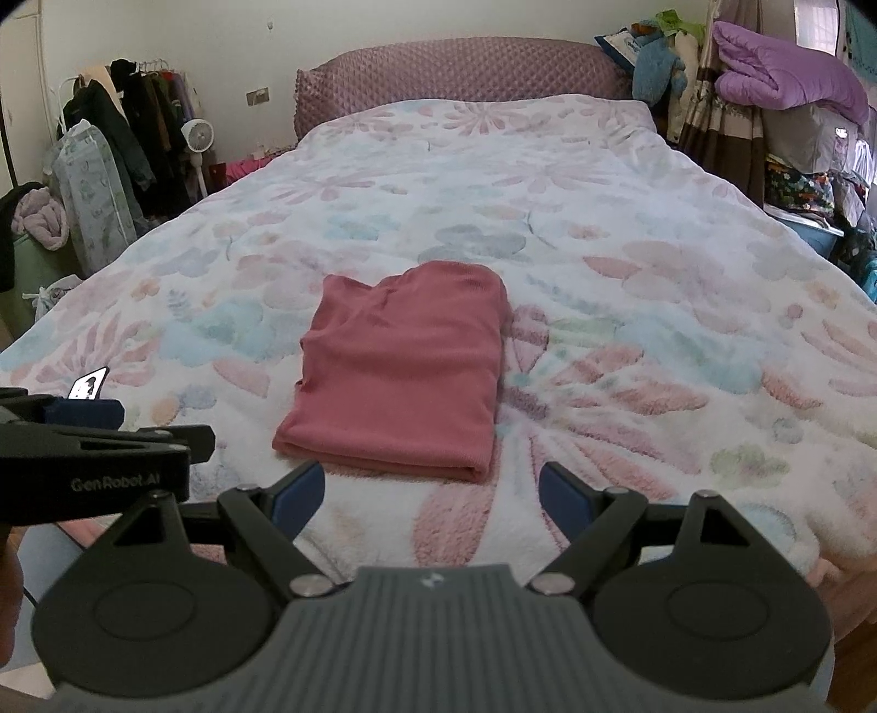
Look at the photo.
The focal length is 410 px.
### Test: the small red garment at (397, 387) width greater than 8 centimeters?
Yep.

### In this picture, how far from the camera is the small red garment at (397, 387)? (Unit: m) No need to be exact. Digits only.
0.35

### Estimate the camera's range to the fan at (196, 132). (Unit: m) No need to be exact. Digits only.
1.90

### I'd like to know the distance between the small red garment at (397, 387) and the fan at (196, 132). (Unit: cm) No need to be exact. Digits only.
258

